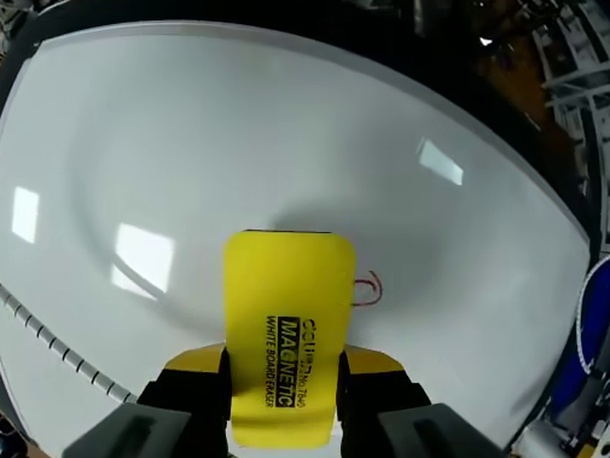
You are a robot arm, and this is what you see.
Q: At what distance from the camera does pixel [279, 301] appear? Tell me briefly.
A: From where the picture was taken, pixel [279, 301] is about 9 cm away.
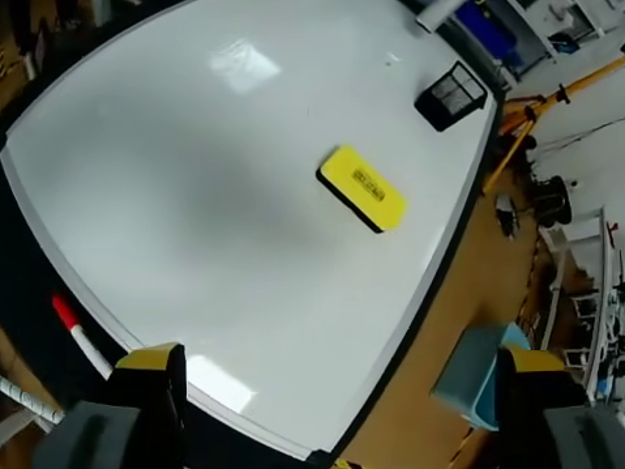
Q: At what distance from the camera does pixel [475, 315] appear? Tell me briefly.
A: From where the picture was taken, pixel [475, 315] is about 141 cm away.
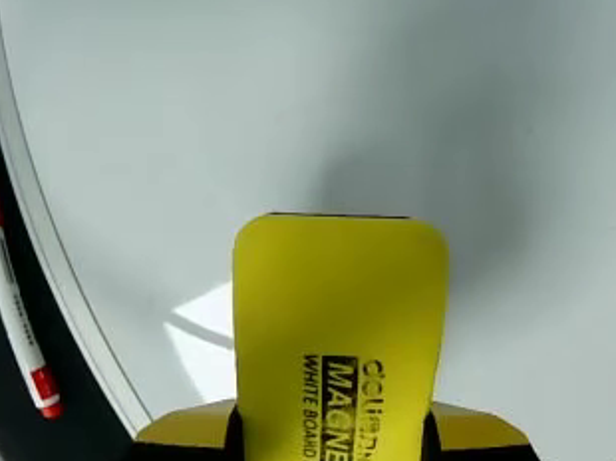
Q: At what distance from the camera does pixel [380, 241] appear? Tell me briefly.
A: From where the picture was taken, pixel [380, 241] is about 9 cm away.
